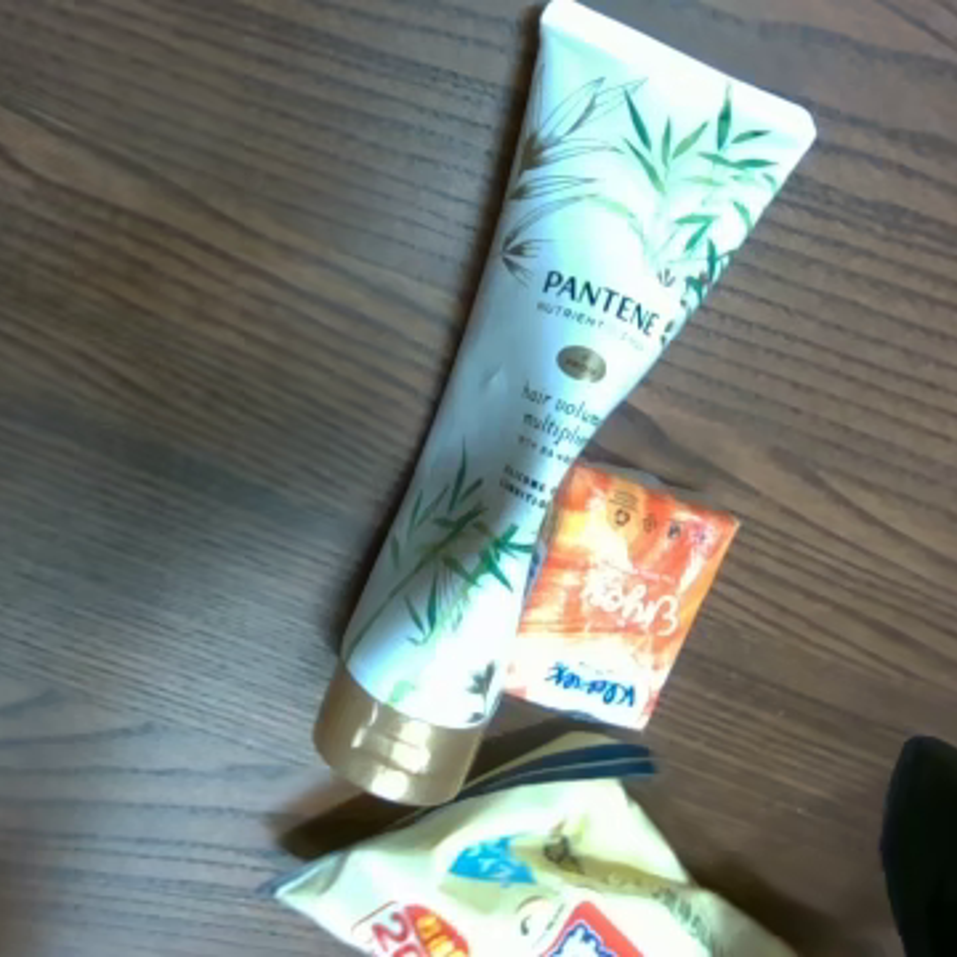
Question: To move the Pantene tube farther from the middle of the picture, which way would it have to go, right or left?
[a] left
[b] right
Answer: [b]

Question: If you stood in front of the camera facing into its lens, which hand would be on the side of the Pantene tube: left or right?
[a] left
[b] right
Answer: [a]

